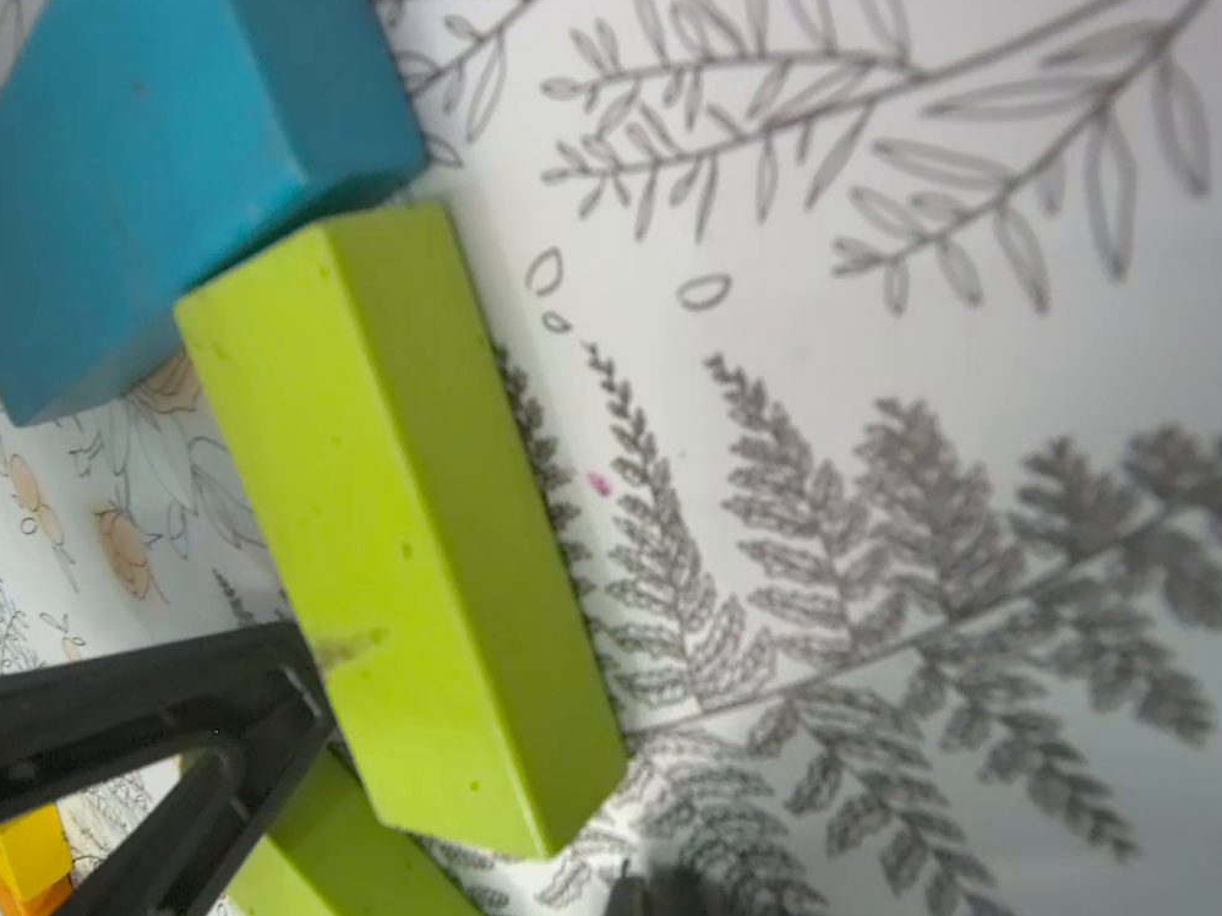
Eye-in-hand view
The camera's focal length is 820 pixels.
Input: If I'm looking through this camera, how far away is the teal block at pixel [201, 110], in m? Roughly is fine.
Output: 0.07 meters
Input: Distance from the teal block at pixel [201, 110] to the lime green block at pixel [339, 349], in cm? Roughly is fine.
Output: 2 centimeters
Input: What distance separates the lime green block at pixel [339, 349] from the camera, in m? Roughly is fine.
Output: 0.07 meters
